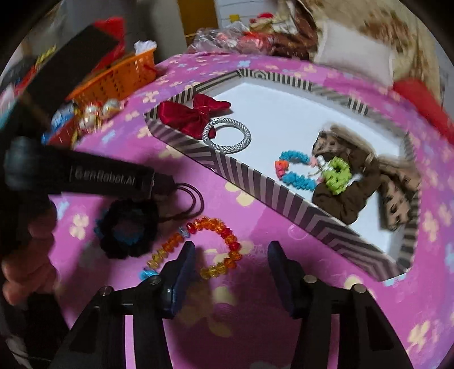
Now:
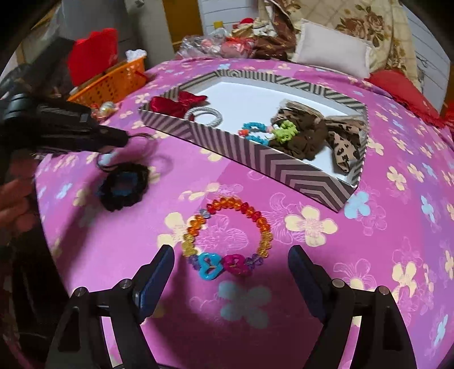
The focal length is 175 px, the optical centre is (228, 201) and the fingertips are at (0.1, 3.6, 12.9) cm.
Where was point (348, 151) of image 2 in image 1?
[402, 210]
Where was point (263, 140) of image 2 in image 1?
[307, 181]
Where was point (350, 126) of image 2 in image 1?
[408, 179]
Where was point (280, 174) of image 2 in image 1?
[331, 240]
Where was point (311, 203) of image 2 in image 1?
[355, 272]
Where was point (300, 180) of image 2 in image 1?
[352, 252]
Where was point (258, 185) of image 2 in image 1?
[300, 248]
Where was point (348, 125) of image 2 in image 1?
[406, 176]
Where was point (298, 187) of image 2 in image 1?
[347, 255]
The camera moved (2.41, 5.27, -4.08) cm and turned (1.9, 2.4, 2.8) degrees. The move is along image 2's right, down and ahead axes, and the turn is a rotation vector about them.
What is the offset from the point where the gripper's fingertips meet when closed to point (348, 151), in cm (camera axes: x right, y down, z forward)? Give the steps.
Match in image 1: (402, 210)
Lens distortion: too large to triangulate
Depth: about 13.8 cm
Right of the camera: about 11.8 cm
Down from the camera: about -4.9 cm
From the fingertips = (right, down, depth) - fingertips = (11.8, -4.9, 13.8) - (0.1, 3.6, 12.9) = (11.7, -8.5, 0.9) cm
Would the fingertips close on that exact spot? no
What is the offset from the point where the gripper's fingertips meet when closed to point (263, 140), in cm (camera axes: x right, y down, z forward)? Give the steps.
Match in image 1: (307, 181)
Lens distortion: small
With the camera's turn undone = (307, 181) rotated by (-1.9, -2.4, -2.8) degrees = (297, 184)
Parallax in y = 184 - 140 = 44 px
Pixels from centre = 184 - 201 = -17 px
Depth = (focal length * move down - pixels from centre * move ahead) / parallax = (175 * 5.27 - (-17) * (-4.08)) / 44 = (922.25 - 69.36) / 44 = 852.89 / 44 = 19.4 cm
Right of the camera: about 4.1 cm
Down from the camera: about -7.3 cm
From the fingertips = (right, down, depth) - fingertips = (4.1, -7.3, 19.4) - (0.1, 3.6, 12.9) = (4.0, -10.9, 6.5) cm
Would the fingertips close on that exact spot? no
